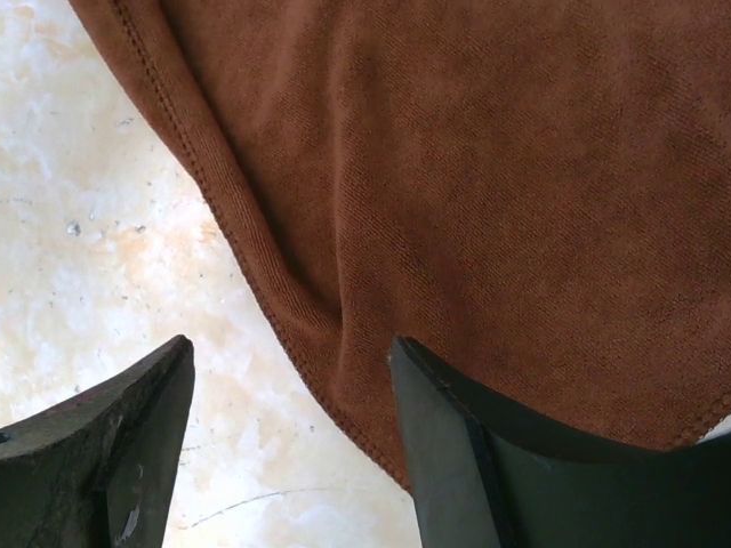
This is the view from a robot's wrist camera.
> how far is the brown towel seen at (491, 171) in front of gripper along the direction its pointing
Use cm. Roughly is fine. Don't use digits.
eight centimetres
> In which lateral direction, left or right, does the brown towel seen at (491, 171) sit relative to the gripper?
right
